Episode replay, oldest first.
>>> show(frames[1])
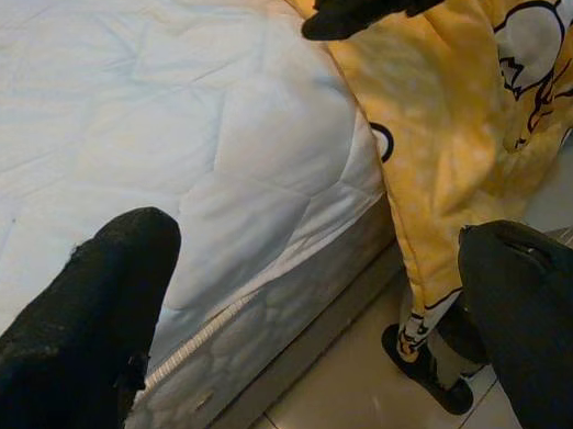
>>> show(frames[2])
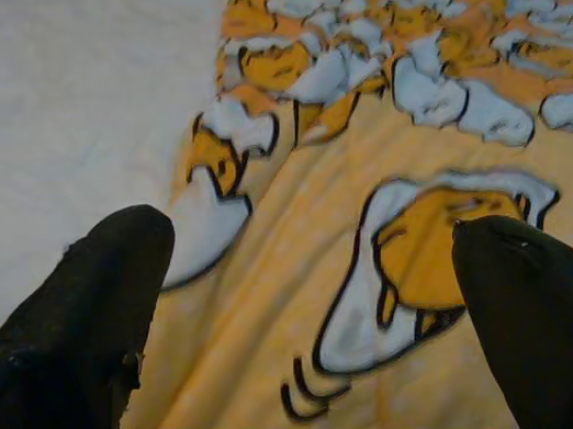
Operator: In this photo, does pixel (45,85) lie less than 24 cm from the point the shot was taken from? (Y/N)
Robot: N
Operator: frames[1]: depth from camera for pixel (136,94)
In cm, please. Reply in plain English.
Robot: Depth: 38.6 cm.
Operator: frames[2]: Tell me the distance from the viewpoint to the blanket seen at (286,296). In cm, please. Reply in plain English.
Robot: It's roughly 31.5 cm from the lens.
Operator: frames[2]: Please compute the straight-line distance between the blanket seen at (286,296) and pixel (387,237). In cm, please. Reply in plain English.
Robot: About 9.3 cm apart.
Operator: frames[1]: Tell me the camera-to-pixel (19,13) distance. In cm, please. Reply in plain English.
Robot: 45.2 cm.
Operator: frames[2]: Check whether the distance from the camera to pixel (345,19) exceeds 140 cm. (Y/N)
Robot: N
